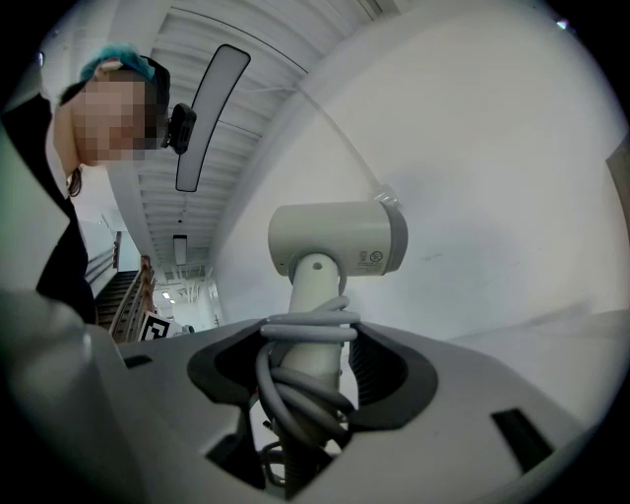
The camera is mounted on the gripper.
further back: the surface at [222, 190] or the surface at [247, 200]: the surface at [222, 190]
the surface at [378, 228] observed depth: 5 inches
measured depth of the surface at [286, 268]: 5 inches
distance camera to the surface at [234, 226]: 71 inches
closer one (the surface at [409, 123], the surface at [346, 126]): the surface at [409, 123]
